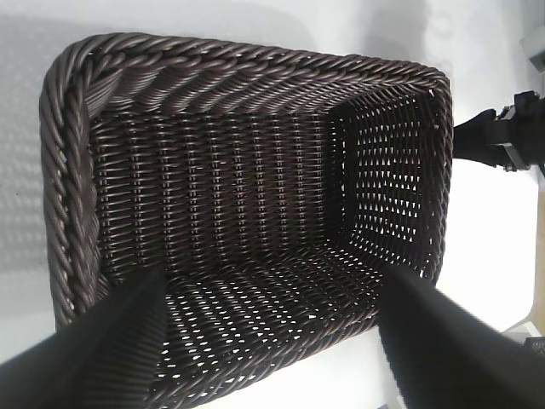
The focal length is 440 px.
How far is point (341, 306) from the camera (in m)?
0.307
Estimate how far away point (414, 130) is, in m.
0.335
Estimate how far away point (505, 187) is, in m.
0.598
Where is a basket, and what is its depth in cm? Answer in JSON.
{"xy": [273, 174], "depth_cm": 35.3}
